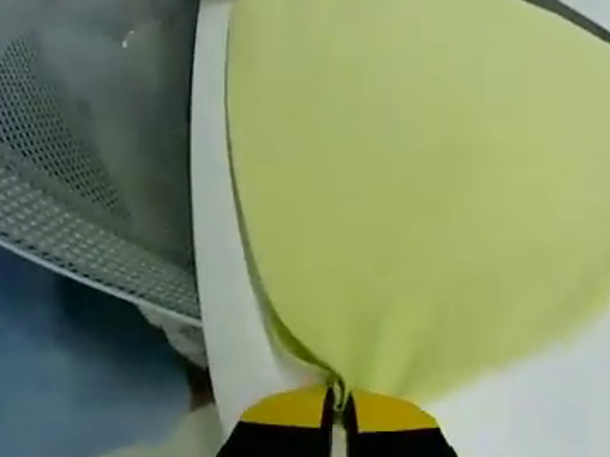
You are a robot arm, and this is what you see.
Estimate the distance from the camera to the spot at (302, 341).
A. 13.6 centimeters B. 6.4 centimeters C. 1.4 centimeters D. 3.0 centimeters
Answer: A
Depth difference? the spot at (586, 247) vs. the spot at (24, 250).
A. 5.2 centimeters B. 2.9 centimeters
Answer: A
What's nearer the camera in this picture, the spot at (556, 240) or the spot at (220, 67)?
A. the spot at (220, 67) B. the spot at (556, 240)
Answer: B
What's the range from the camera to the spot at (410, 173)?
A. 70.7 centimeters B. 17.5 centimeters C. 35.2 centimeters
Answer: B
